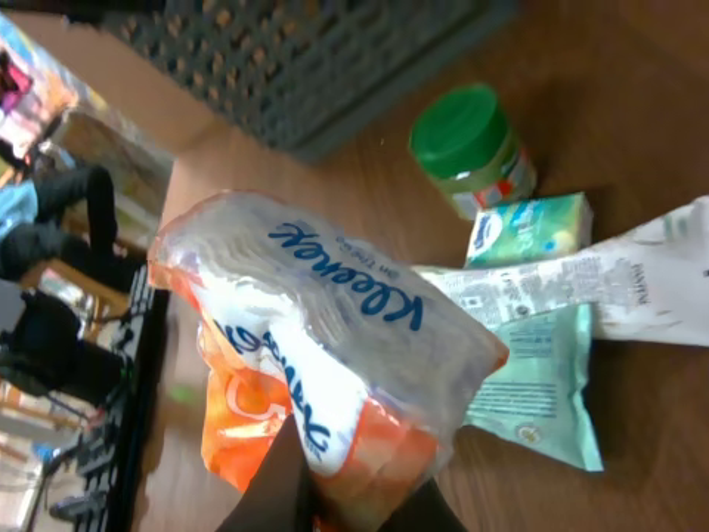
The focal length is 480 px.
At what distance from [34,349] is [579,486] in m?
0.467

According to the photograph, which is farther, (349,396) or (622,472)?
(622,472)

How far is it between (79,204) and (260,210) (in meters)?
2.226

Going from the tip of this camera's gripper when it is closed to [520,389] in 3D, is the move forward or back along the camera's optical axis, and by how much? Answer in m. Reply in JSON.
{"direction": "forward", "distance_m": 0.161}

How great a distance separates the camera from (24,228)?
1795 millimetres

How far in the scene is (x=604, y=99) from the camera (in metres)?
0.379

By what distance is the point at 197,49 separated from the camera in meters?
0.461

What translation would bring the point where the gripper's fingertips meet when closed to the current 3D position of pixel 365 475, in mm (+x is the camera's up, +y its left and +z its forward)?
(4, -5, -24)

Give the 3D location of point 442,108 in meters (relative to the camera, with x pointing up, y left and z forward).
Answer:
(0.115, -0.064, 0.350)

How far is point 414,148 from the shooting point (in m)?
0.348

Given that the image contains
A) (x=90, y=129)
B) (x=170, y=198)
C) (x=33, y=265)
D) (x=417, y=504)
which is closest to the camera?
(x=417, y=504)

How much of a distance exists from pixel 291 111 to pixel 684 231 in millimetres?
405

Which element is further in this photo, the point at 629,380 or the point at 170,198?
the point at 170,198

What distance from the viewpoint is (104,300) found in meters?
1.908

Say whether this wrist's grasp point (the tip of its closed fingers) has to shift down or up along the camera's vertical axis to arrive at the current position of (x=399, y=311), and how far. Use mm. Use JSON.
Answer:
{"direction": "up", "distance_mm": 27}

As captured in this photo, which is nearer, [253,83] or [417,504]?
[417,504]

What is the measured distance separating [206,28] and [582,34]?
1.139ft

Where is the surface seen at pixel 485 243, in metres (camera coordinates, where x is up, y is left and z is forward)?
(0.016, -0.090, 0.334)

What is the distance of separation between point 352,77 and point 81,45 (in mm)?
531

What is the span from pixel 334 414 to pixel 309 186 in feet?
1.700

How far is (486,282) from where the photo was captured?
29.1cm

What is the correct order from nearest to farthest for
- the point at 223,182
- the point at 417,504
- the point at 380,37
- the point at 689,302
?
1. the point at 417,504
2. the point at 689,302
3. the point at 380,37
4. the point at 223,182

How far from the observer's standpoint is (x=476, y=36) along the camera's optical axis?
1.694 ft

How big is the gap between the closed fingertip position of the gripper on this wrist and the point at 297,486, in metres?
0.029

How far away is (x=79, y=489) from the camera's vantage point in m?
0.481

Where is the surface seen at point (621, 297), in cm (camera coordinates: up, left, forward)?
(-1.7, -14.0, 25.5)

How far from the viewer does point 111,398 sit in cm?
52.3
